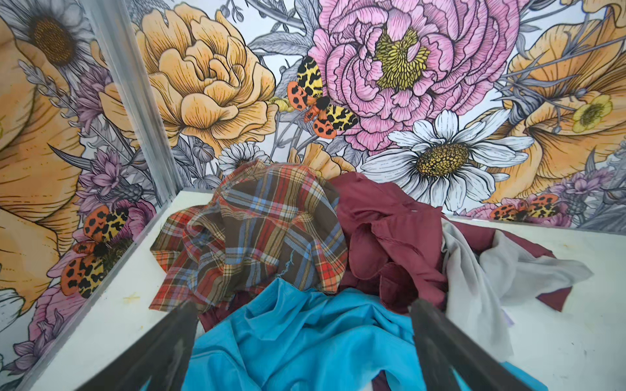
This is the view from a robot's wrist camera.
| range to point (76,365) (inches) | 10.9 |
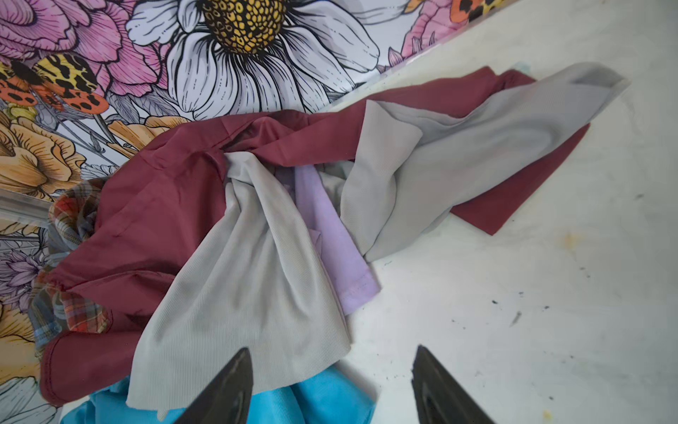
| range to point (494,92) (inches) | 7.1 |
